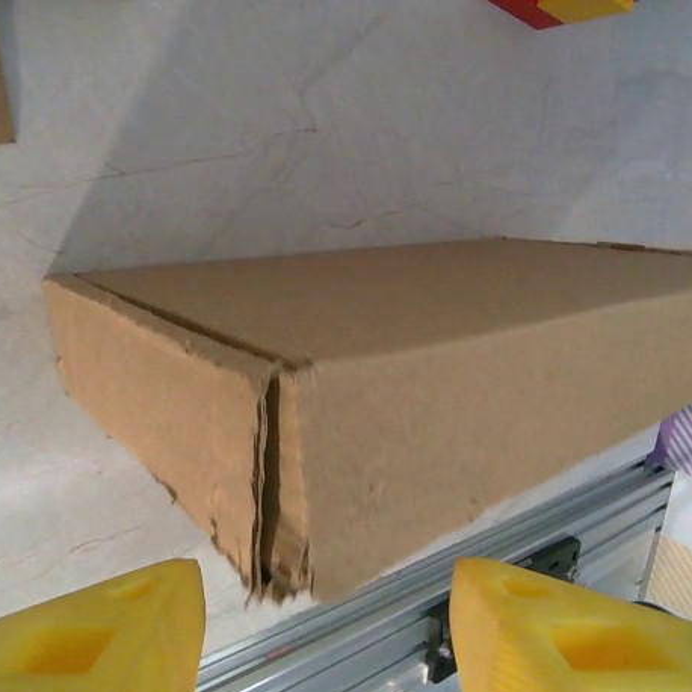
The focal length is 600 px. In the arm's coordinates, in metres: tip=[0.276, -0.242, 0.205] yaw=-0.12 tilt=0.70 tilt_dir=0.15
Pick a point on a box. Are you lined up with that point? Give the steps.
Box: at (333, 407)
Spot straight below the gripper: (26, 356)
Gap right in the image ≈ 0.019 m
Gap up in the image ≈ 0.020 m (measured in the arm's xy plane; from this camera angle, the point appears below the landing spot)
Image right, in the arm's axes = (cos(yaw), sin(yaw)) = (cos(-0.12), sin(-0.12)) = (0.993, -0.120)
Image up, in the arm's axes = (-sin(yaw), cos(yaw)) = (0.120, 0.993)
Move = gap right × image right + gap up × image up = 0.019 × (0.993, -0.120) + 0.020 × (0.120, 0.993) = (0.021, 0.018) m
Target = tip + move = (0.276, -0.242) + (0.021, 0.018) = (0.297, -0.224) m
Distance to move = √(0.021² + 0.018²) = 0.028 m
Lined up (within 0.02 m)? 0.028 ≥ 0.02, so no
